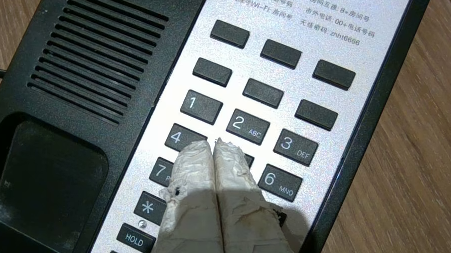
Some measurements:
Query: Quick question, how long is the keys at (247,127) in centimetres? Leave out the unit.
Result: 1.4
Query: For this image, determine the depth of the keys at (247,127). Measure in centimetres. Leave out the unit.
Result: 12.5
